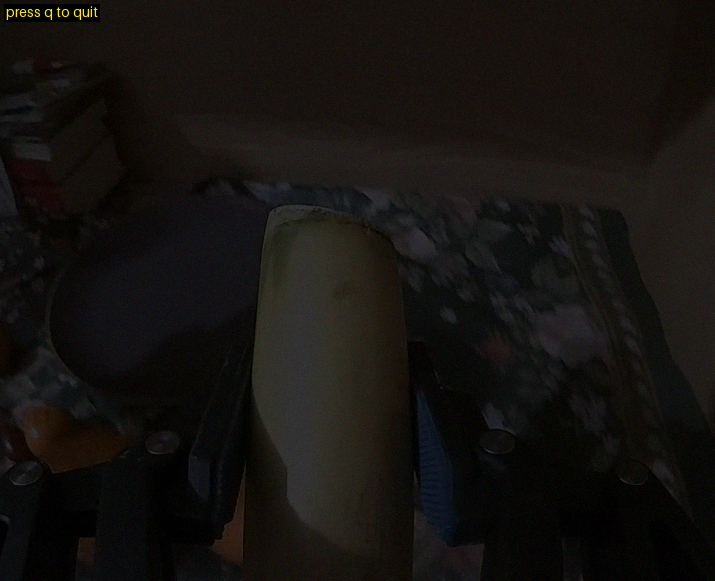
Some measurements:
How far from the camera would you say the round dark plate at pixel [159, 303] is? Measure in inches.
11.7
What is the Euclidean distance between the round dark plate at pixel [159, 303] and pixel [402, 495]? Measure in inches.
10.2
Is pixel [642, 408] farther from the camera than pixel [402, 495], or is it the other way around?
pixel [642, 408]
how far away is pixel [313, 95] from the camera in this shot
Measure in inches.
14.1
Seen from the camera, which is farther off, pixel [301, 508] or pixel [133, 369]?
pixel [133, 369]
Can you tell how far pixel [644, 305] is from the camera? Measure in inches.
12.0
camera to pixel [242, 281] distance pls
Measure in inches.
12.2
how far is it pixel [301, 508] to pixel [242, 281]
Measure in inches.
9.7
